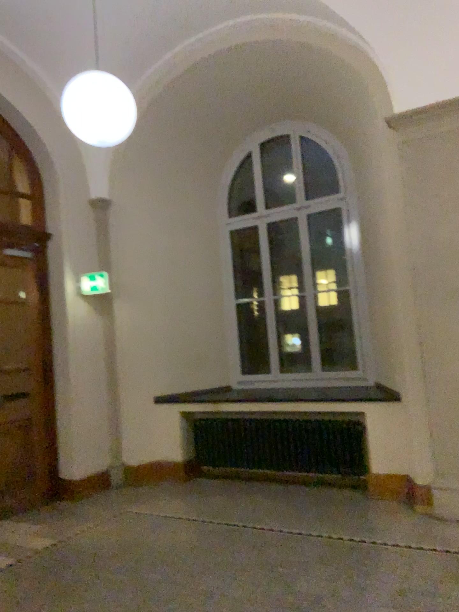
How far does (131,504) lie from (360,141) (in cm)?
390

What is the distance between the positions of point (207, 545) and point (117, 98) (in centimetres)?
323

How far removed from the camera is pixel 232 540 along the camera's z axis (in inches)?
148

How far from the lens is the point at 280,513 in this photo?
4215 millimetres

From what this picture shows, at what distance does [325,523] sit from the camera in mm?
3959

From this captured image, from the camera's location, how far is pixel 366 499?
4441 mm

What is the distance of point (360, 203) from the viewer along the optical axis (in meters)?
4.74

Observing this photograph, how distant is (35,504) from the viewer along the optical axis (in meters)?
4.89

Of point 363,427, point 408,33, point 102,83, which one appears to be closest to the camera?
point 102,83

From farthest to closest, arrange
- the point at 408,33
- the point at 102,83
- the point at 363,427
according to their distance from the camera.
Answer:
the point at 363,427 > the point at 408,33 > the point at 102,83

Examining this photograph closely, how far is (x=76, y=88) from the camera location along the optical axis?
3.38 metres

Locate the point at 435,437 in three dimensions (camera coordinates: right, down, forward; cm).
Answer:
(156, 104, 387)

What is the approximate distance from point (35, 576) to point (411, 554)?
2.50 m

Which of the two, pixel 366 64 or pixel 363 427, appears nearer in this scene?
pixel 366 64

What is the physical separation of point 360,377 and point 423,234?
1575 mm

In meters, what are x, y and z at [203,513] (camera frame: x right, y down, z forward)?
(-0.21, 1.82, 4.34)

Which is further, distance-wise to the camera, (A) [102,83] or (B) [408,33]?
(B) [408,33]

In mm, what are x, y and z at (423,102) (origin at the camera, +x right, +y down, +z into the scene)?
(1579, -1594, 4156)

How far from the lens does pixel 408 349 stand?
13.8 feet

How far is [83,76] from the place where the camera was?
3441 mm

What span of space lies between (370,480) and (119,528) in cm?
227

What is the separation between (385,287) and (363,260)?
0.44 meters
